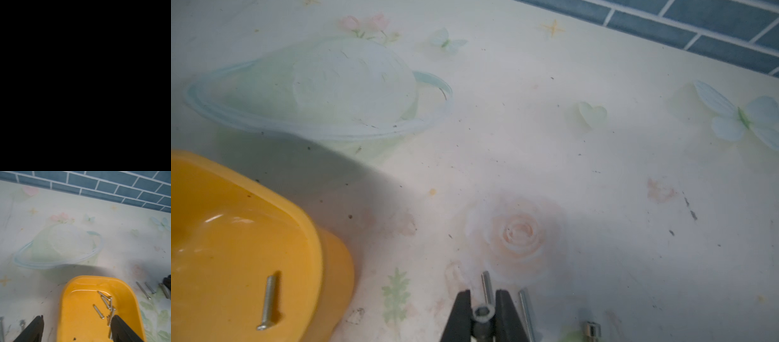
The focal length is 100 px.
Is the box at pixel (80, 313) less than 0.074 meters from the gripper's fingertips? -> No
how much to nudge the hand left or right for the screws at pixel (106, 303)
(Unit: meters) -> My estimate is 0.076 meters right.
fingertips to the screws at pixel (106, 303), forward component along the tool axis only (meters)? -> Roughly 0.114 meters ahead of the tips.
